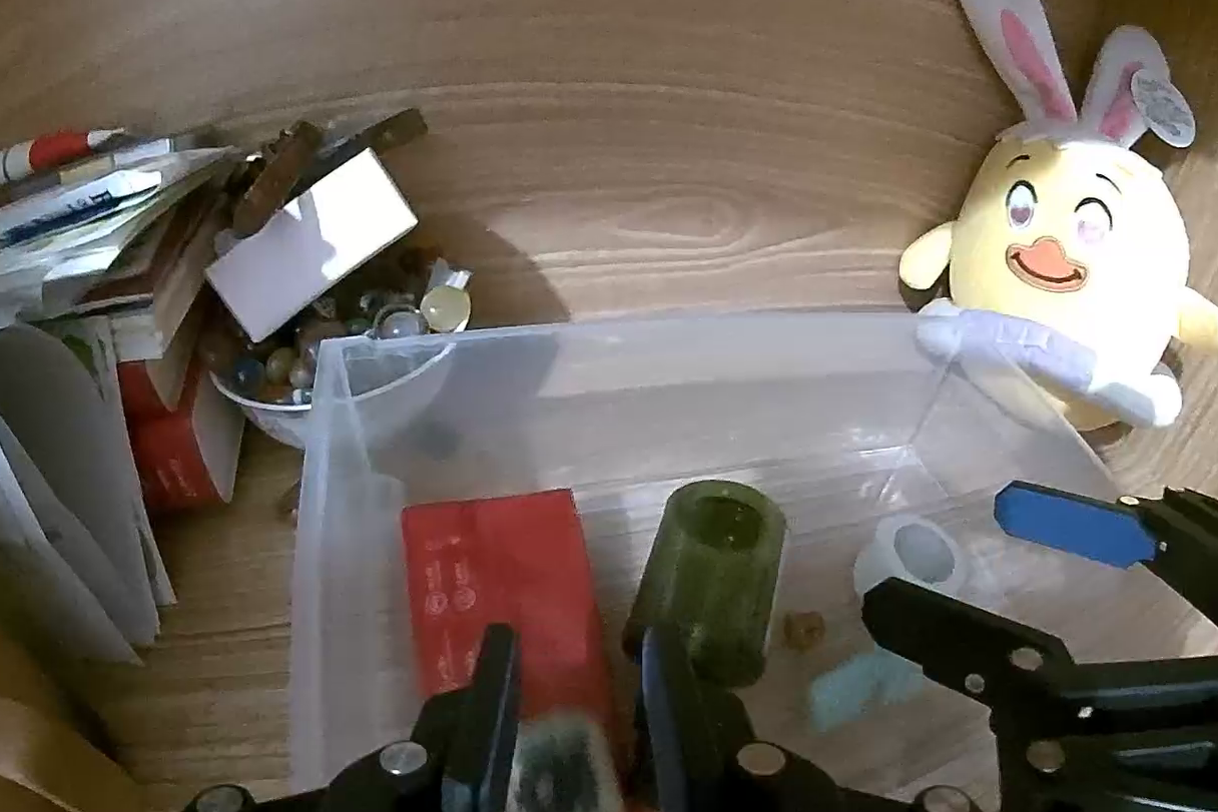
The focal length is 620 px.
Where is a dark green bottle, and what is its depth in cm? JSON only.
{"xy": [711, 574], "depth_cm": 16.6}
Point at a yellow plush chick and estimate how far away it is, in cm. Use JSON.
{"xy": [1067, 234], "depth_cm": 22.2}
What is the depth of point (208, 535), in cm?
21.4
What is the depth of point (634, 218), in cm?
28.9
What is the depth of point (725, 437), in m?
0.241
